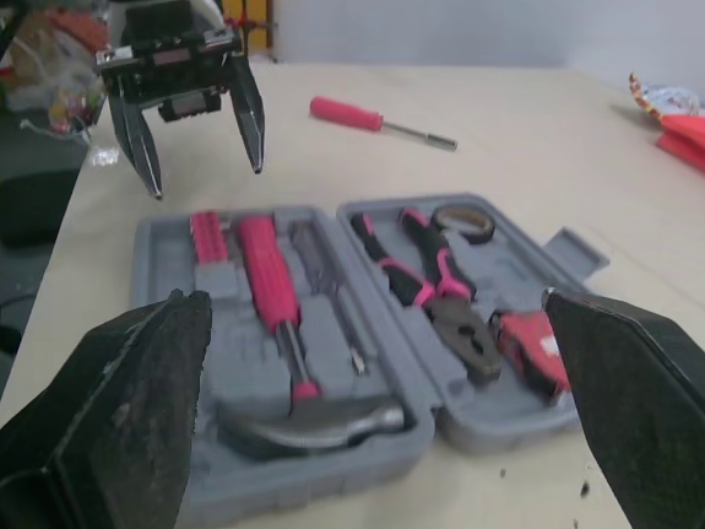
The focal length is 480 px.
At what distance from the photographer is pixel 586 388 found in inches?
3.36

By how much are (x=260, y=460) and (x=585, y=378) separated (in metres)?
0.15

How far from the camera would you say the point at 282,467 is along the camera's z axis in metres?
0.19

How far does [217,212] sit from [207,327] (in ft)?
0.77

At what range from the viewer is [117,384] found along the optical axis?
0.06 metres

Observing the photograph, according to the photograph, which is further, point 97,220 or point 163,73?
point 97,220

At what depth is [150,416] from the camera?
6.7 centimetres

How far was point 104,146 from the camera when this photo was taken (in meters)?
0.44

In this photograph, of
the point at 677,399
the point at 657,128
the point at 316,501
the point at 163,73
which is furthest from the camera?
the point at 657,128

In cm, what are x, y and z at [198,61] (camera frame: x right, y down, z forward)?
(-8.5, -11.0, 25.8)

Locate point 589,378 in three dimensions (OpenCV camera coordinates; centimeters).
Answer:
(4.1, 2.0, 8.4)

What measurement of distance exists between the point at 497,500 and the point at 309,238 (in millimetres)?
192

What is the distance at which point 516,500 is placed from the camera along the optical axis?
208mm

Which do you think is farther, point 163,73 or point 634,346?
point 163,73

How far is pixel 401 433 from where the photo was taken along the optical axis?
208 mm

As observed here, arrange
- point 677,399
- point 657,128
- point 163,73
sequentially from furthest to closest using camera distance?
point 657,128
point 163,73
point 677,399

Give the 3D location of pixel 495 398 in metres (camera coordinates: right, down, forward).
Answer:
(0.069, 0.065, 0.234)

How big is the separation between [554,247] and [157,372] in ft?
1.00

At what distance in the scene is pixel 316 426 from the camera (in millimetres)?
208

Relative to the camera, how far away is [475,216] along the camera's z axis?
0.37 metres

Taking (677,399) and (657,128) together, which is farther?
(657,128)

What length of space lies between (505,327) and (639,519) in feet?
0.65

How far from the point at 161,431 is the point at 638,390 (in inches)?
2.76
